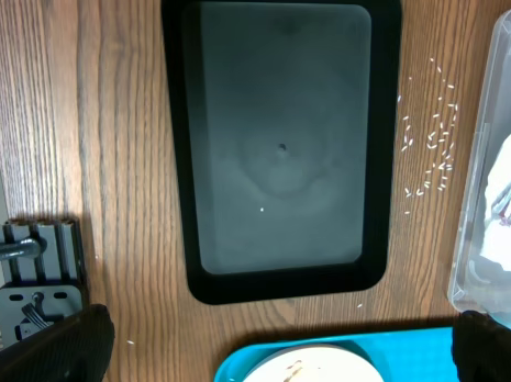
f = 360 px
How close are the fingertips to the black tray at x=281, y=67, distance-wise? 10.5 in.
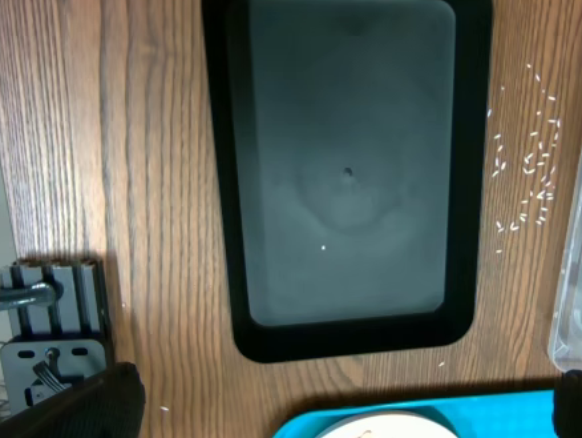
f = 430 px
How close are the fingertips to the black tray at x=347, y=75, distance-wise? 10.5 in.
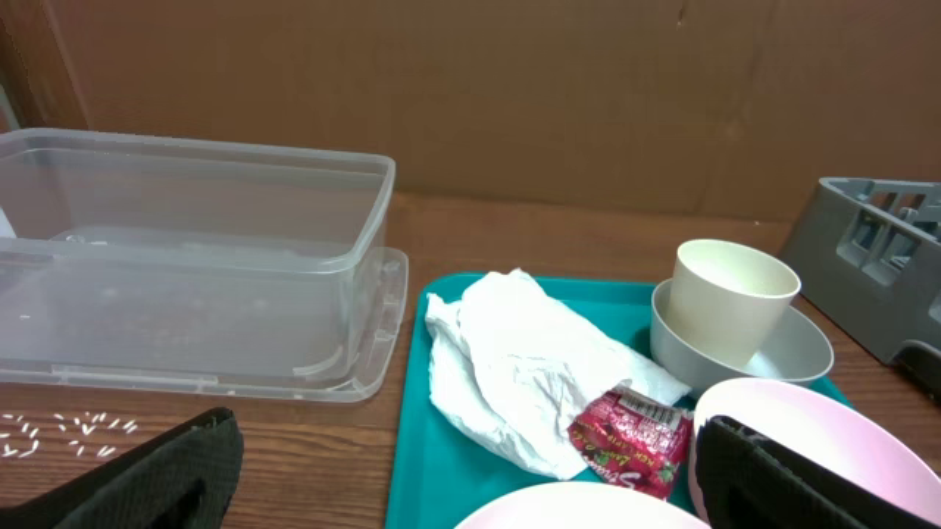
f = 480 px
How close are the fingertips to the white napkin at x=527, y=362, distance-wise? 8.6 in.
